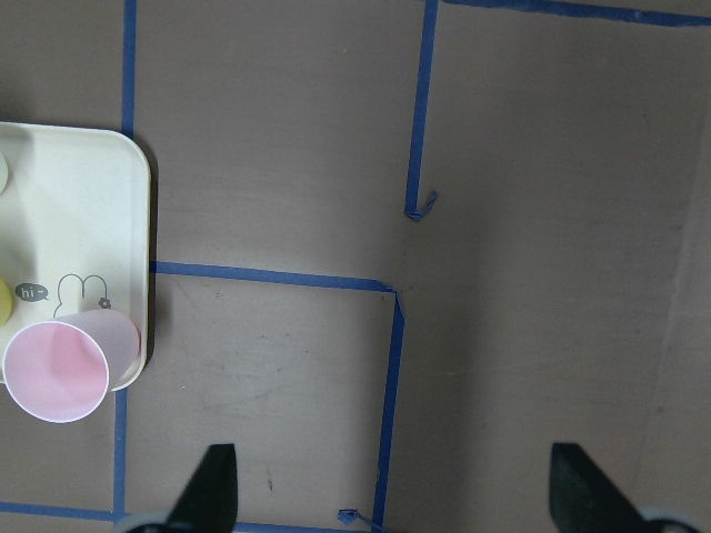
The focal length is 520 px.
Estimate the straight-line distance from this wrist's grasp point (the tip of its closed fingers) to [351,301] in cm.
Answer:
29.1

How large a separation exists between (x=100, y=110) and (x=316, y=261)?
21.6cm

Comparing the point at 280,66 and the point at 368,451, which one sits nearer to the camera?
the point at 280,66

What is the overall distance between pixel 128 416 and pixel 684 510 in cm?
52.5

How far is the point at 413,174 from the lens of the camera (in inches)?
17.06

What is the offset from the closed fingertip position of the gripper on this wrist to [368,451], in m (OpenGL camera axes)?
(-0.003, -0.110, -0.311)

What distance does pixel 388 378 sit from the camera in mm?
461

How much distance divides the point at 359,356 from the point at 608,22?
345 mm

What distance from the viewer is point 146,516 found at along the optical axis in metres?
0.480

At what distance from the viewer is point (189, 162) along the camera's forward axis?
431 millimetres

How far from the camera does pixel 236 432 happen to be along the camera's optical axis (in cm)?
46.8

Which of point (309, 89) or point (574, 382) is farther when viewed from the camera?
point (574, 382)

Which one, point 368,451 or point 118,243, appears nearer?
point 118,243

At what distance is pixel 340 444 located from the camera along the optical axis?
470 mm

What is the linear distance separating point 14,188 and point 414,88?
0.344 metres

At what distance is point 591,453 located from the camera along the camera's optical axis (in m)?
0.473

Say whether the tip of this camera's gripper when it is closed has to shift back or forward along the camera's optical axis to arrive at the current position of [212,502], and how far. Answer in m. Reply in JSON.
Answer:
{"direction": "back", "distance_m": 0.040}

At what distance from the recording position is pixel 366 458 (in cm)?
47.2

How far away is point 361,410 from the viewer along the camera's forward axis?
18.31 inches

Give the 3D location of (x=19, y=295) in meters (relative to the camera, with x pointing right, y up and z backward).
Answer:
(-0.295, -0.024, -0.447)

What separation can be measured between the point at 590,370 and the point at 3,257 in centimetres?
52.2

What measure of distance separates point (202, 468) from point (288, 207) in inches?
12.81

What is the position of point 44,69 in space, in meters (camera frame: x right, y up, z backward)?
(-0.255, 0.163, -0.418)

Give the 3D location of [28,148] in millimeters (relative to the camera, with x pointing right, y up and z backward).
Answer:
(-273, 100, -426)

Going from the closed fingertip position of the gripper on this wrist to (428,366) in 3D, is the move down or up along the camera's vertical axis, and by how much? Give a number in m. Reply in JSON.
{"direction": "down", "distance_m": 0.030}
